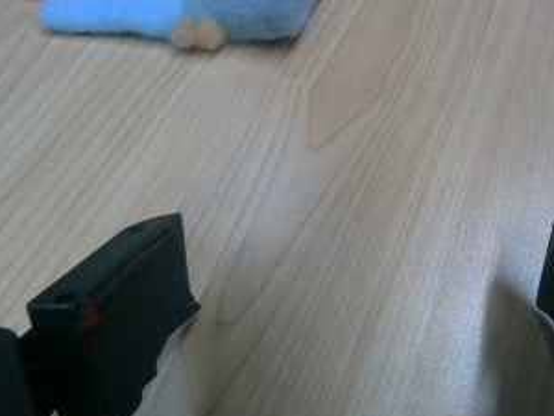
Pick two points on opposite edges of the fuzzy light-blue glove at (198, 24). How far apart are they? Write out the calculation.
Actual size ≈ 10.1 cm
Edges: (41, 24), (303, 24)
Size in the image = 303 − 41 = 262 px
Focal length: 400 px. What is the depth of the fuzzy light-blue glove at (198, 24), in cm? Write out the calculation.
Distance = focal length × actual size / size in the image = 400 × 10.1 / 262 = 15.4 cm
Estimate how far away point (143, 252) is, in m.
0.07
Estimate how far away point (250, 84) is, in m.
0.14
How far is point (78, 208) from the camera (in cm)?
11.7
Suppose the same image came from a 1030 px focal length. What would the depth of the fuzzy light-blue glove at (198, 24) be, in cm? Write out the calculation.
Distance = focal length × actual size / size in the image = 1030 × 10.1 / 262 = 39.7 cm
